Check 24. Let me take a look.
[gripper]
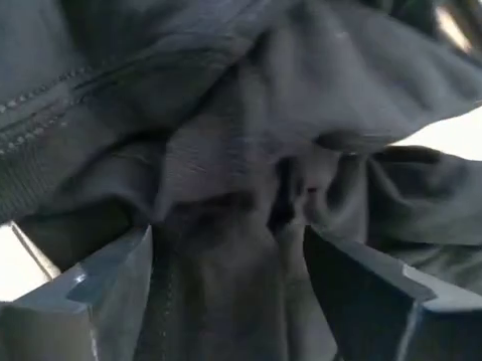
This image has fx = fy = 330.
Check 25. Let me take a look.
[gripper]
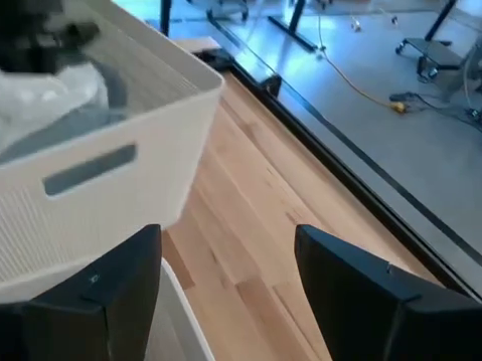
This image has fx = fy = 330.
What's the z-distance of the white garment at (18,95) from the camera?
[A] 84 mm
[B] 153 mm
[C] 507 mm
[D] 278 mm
D
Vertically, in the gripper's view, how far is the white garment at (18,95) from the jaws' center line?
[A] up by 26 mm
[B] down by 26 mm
A
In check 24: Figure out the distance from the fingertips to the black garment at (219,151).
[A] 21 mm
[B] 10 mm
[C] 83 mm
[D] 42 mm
D
